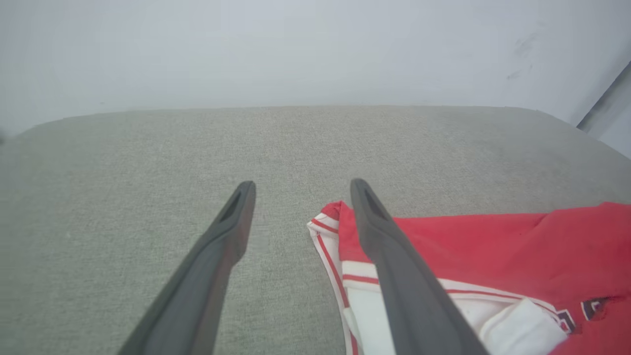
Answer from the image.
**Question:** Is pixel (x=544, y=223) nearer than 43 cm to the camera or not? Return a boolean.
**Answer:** True

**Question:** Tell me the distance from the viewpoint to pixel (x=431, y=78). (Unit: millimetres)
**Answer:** About 665 mm

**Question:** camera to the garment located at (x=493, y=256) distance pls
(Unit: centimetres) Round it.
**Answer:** About 22 cm

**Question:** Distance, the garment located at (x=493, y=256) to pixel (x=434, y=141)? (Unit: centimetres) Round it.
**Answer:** About 20 cm

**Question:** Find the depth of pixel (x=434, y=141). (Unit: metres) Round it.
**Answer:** About 0.37 m

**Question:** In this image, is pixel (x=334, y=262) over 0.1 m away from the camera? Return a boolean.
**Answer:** True

